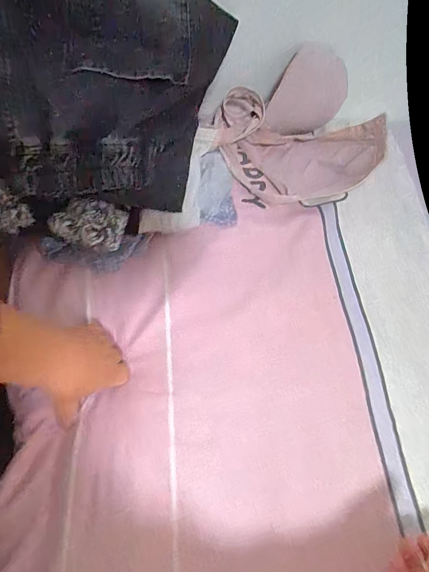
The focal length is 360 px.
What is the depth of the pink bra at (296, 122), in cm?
52.6
